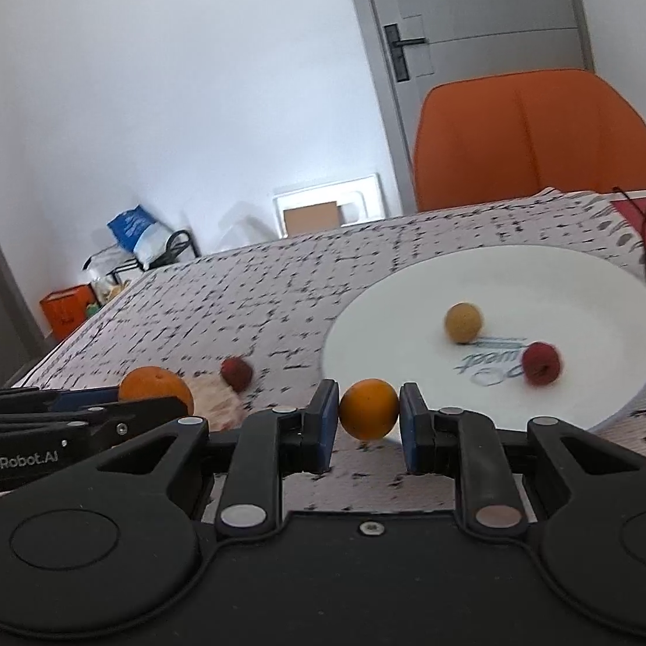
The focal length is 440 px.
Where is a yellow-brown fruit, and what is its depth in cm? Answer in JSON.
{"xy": [463, 322], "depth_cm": 28.3}
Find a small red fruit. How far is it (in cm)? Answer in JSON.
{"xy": [540, 363], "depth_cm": 22.6}
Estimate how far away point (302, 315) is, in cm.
37.5
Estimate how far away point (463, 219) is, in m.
0.503
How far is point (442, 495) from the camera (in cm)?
19.1
